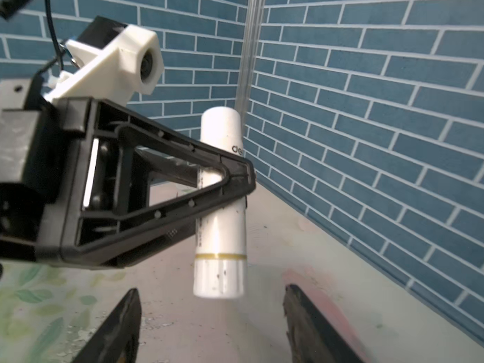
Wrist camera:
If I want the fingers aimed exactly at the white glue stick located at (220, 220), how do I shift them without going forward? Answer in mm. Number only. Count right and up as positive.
(+6, +17)
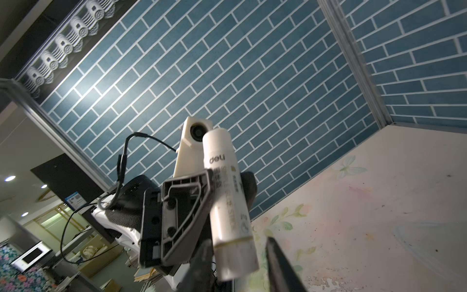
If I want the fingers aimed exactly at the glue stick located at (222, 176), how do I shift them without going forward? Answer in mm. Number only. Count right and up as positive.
(-9, +25)
